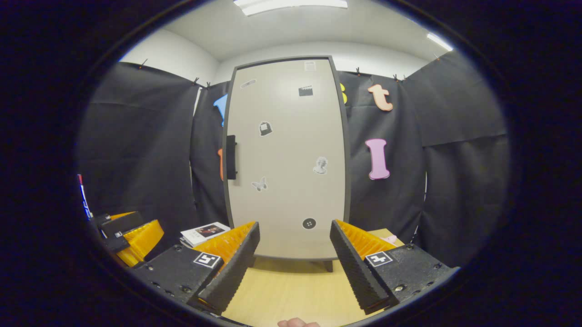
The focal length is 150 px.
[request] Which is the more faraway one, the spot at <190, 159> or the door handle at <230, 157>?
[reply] The spot at <190, 159>
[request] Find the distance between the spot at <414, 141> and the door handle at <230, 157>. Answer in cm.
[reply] 118.8 cm
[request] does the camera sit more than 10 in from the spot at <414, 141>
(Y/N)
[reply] Y
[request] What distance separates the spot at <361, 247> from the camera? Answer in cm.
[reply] 8.6 cm
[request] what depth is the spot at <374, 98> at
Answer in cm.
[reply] 87.2 cm
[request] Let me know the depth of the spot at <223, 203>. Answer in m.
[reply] 1.032 m
